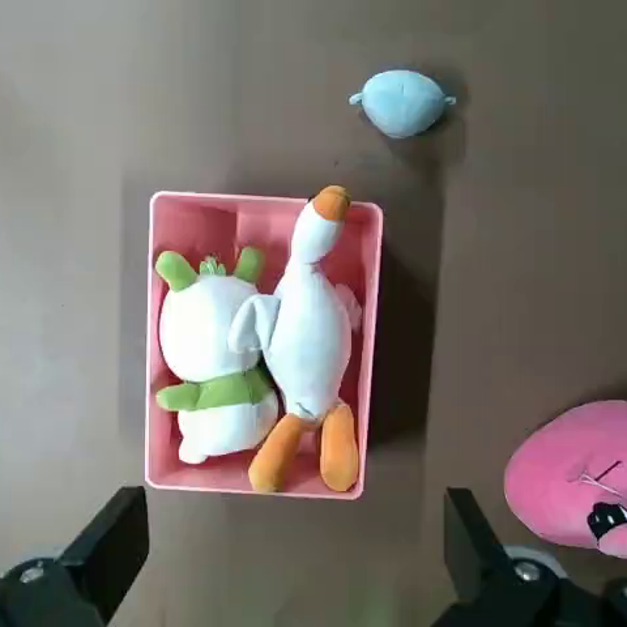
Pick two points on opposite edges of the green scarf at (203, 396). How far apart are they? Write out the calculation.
Physical size ~ 12.0 cm
Opposite edges: (159, 406), (269, 382)
Size in pixels = sqrt((269 - 159)**2 + (406 - 382)**2) = 113 px
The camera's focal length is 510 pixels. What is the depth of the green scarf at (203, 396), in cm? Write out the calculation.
Distance from the camera = focal length * physical size / size in pixels = 510 * 12.0 / 113 = 54.2 cm
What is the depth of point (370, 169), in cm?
60.9
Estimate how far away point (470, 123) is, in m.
0.601
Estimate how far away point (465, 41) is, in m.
0.591
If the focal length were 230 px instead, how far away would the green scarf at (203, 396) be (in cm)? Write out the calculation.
Distance from the camera = focal length * physical size / size in pixels = 230 * 12.0 / 113 = 24.4 cm
